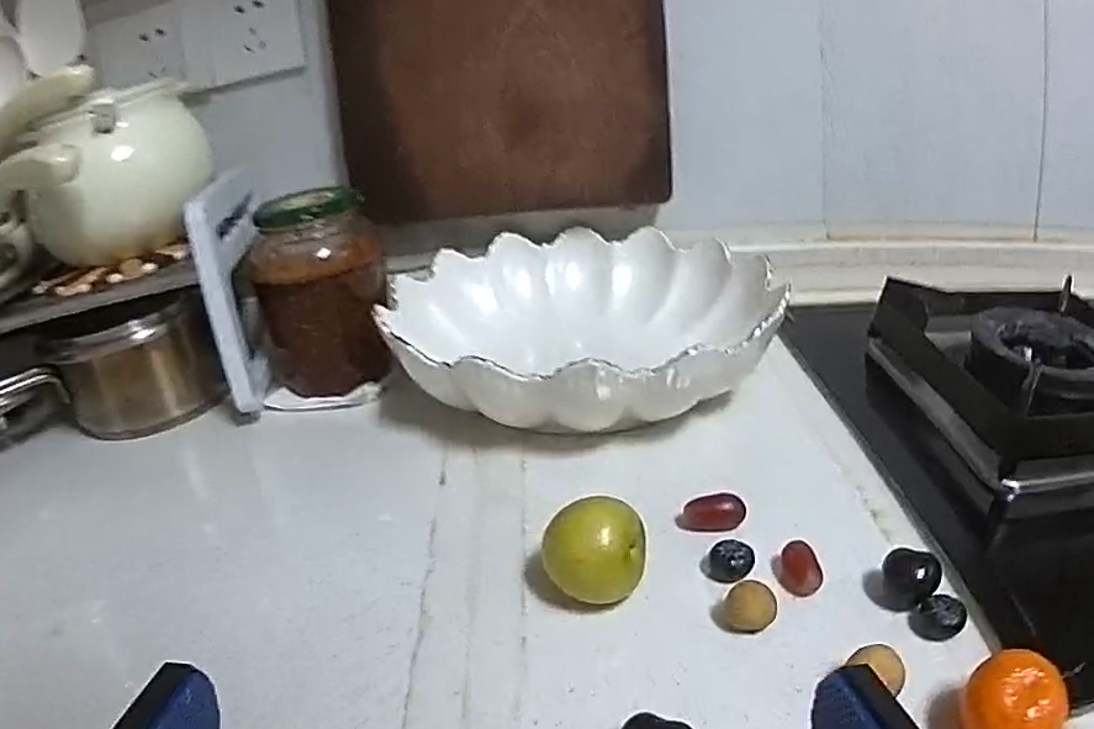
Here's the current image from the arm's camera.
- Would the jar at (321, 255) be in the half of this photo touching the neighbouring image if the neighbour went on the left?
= yes
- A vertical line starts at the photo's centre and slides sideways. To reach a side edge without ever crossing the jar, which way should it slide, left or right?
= right
